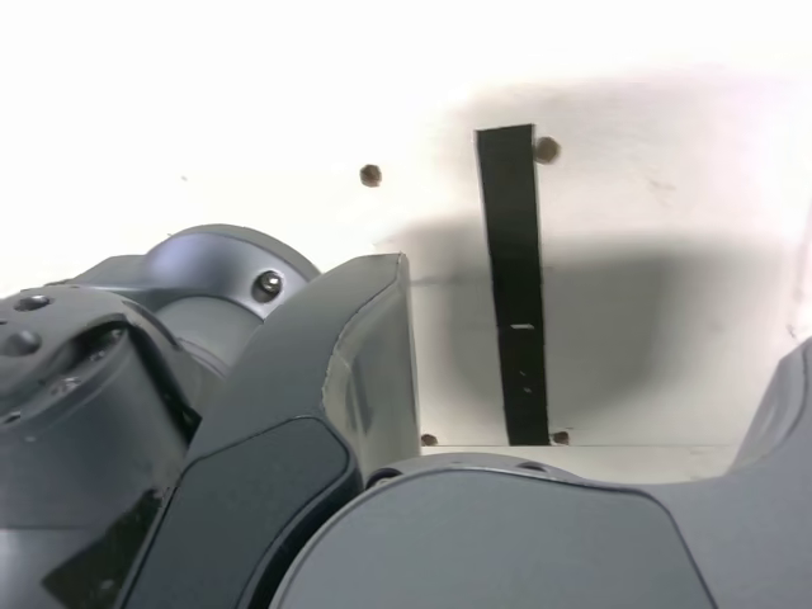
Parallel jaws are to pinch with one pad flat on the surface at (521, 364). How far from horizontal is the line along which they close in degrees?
90
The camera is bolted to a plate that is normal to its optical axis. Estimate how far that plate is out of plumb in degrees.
59
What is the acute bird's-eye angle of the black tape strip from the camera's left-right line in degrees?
80
